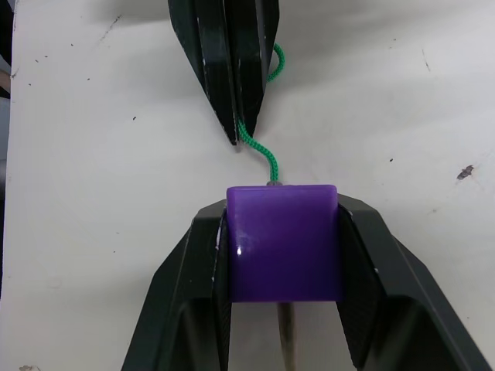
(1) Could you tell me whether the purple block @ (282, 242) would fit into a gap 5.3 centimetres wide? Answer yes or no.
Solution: Yes.
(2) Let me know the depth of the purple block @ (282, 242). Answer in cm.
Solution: 7.7 centimetres.
